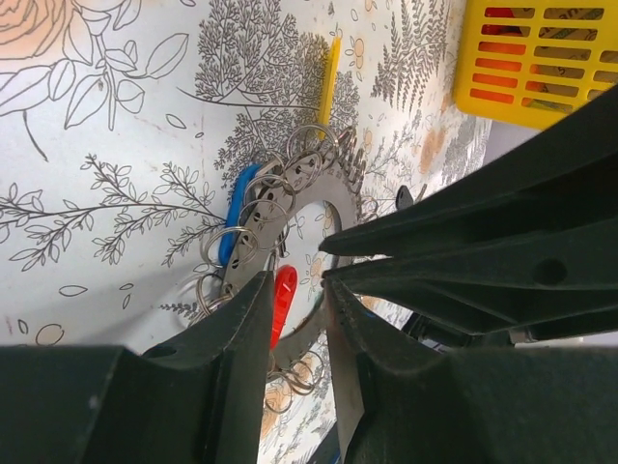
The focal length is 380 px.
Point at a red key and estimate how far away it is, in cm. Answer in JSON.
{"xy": [286, 280], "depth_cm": 20.9}
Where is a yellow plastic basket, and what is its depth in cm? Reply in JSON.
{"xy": [537, 58], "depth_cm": 34.1}
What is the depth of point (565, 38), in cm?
32.6
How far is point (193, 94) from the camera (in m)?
0.13
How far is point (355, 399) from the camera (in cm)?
6.3
